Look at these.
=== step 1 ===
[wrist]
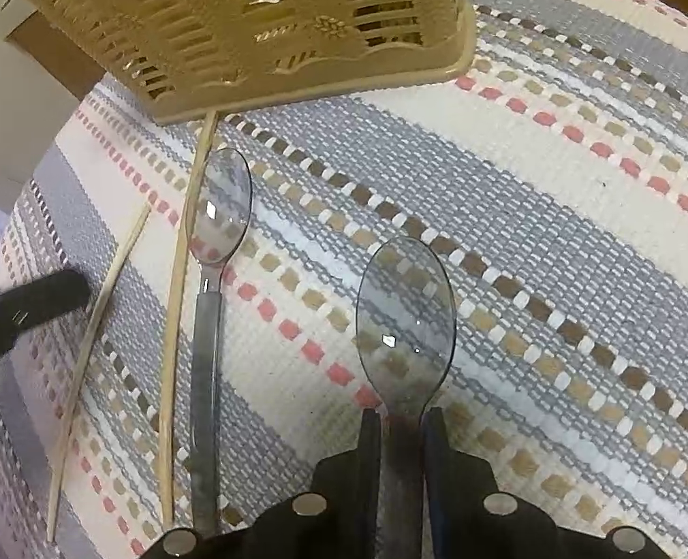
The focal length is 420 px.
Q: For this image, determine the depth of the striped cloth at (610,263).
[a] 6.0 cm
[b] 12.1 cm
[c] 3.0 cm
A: [b] 12.1 cm
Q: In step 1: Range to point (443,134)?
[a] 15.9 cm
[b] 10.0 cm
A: [a] 15.9 cm
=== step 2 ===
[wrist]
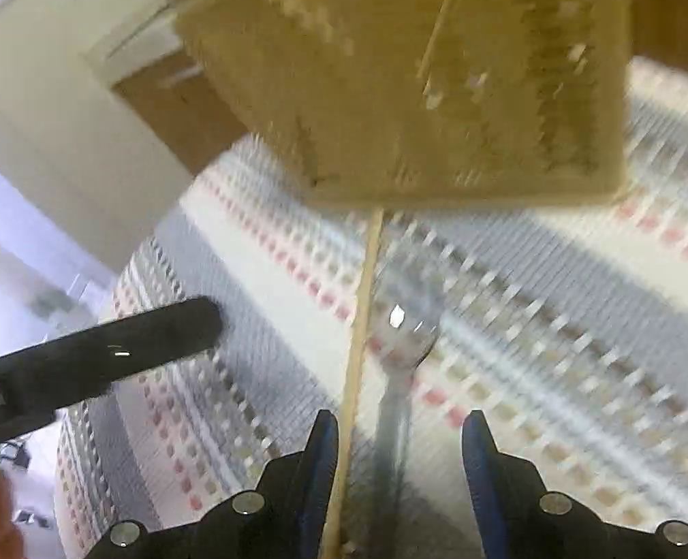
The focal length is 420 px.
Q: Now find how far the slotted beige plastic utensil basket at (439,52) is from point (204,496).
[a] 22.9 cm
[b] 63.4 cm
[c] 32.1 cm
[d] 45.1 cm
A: [a] 22.9 cm
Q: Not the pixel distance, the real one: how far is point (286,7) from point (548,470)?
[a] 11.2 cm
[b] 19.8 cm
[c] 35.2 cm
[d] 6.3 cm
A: [b] 19.8 cm
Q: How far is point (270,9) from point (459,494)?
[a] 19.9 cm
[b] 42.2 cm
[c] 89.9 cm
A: [a] 19.9 cm
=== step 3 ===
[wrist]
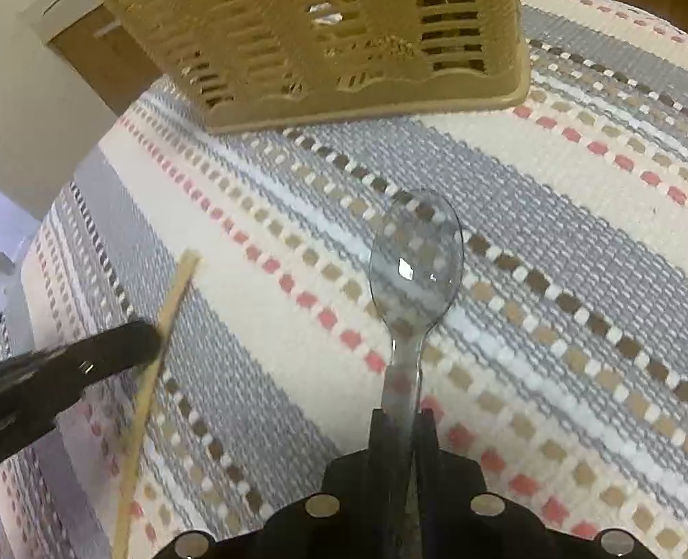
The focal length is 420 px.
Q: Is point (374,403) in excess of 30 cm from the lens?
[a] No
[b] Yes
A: [a] No
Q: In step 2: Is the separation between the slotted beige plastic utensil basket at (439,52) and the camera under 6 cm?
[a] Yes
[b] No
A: [b] No
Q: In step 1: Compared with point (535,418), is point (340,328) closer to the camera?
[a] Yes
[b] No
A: [b] No
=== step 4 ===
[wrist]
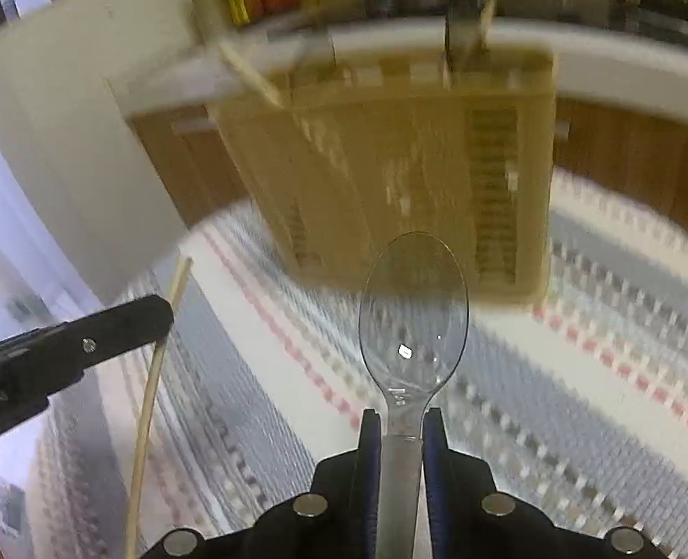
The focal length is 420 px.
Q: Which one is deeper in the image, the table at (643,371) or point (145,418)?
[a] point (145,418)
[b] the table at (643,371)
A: [b] the table at (643,371)
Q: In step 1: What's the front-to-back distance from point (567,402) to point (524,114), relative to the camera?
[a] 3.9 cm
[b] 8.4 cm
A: [a] 3.9 cm
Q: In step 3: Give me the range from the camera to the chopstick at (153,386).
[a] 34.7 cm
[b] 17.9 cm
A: [b] 17.9 cm
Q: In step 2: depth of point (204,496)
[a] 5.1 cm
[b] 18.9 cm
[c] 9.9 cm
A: [b] 18.9 cm
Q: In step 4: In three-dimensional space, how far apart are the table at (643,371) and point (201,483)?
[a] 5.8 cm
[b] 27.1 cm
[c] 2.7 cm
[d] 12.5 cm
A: [b] 27.1 cm
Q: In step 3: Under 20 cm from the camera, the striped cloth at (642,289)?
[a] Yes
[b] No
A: [a] Yes
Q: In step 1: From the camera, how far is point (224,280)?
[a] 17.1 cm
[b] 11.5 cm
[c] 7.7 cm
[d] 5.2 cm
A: [a] 17.1 cm
